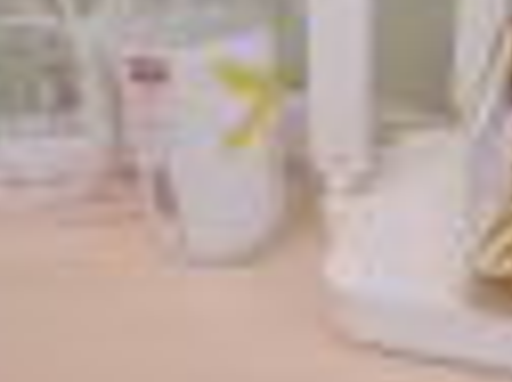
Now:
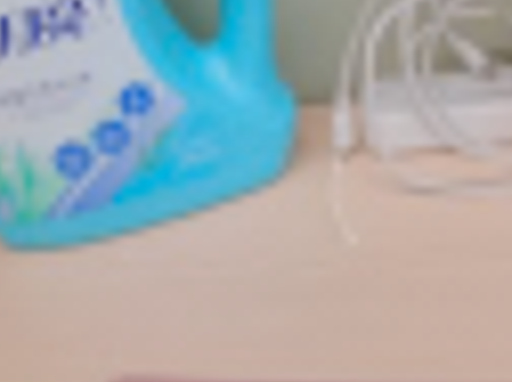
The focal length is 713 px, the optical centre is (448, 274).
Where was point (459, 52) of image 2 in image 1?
[52, 91]
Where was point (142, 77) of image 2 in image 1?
out of view
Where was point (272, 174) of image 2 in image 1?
out of view
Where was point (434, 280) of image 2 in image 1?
out of view
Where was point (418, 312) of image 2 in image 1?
out of view
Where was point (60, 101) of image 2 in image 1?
out of view
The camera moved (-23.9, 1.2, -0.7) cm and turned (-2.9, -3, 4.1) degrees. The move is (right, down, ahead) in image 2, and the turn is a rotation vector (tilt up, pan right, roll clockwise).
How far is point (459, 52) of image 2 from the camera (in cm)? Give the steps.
Same point in image 1: (52, 91)
Lens distortion: too large to triangulate
Depth by eye ≈ 39.5 cm
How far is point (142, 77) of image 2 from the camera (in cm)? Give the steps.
Same point in image 1: out of view, so can't triangulate
Depth by eye ≈ 29.6 cm
